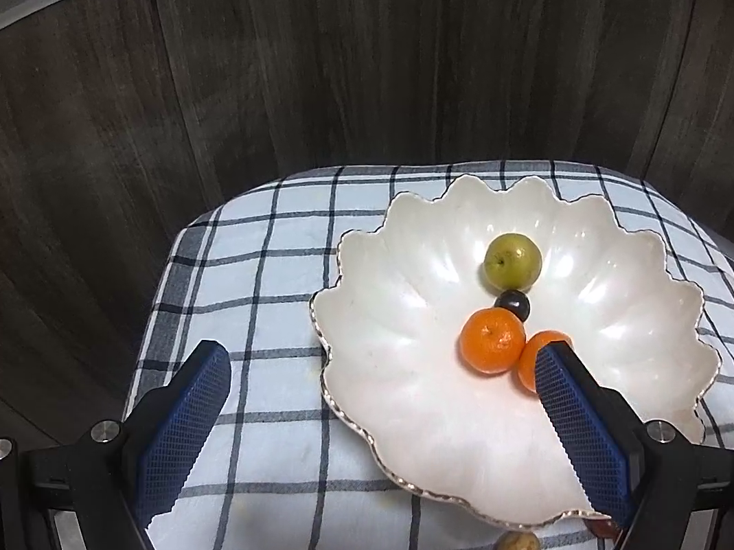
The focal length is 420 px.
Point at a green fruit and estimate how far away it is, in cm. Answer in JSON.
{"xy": [511, 266], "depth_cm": 31.6}
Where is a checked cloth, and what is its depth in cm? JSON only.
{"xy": [285, 542], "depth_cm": 20.2}
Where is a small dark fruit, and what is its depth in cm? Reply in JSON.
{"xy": [515, 301], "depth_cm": 30.5}
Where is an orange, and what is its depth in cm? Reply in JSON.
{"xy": [491, 338], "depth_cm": 27.1}
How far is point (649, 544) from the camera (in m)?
0.04
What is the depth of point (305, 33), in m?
0.48
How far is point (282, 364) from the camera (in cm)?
30.1
